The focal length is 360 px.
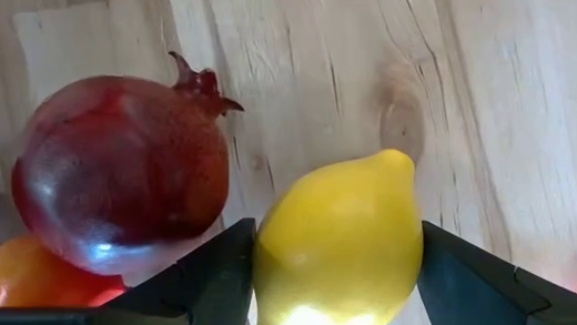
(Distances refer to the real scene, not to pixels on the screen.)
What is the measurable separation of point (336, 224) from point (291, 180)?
34mm

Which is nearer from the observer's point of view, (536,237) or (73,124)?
(73,124)

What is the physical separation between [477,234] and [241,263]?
0.289ft

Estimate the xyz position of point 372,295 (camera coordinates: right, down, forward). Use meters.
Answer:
(0.020, 0.032, 0.084)

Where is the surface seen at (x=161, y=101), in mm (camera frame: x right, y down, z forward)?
(-27, -13, 79)

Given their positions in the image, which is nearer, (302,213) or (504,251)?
(302,213)

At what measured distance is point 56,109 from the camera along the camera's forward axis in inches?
2.86

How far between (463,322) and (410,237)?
0.022m

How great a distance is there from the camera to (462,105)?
12.4 centimetres

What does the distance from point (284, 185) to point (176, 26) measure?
0.059 metres

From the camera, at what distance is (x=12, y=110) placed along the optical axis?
10.6cm

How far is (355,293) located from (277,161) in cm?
4.9

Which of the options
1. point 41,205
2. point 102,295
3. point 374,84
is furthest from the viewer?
point 374,84

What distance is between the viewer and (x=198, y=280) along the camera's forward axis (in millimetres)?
69

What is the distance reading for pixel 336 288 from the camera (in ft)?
0.272

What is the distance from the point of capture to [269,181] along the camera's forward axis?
0.115 metres

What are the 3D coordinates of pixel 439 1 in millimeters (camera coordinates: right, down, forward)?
(52, -55, 122)

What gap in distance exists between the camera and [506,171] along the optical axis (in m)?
0.126

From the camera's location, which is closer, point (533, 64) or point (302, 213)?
point (302, 213)

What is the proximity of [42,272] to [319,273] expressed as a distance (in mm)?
66

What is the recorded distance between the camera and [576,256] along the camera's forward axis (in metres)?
0.130

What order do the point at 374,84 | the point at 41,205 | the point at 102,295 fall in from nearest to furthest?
the point at 41,205 < the point at 102,295 < the point at 374,84

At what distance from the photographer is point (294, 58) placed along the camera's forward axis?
116 mm
